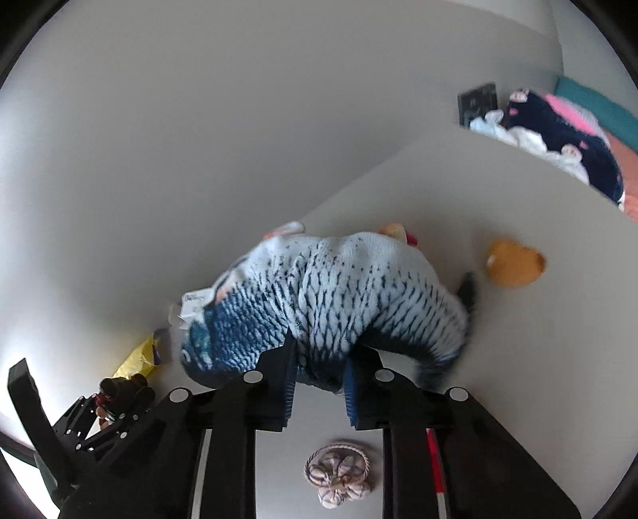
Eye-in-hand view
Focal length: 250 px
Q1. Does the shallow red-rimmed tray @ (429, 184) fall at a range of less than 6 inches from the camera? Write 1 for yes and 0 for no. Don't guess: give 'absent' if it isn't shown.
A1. absent

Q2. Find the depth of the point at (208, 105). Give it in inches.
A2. 6.0 inches.

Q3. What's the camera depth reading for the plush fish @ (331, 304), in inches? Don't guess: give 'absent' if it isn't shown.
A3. 3.8 inches.

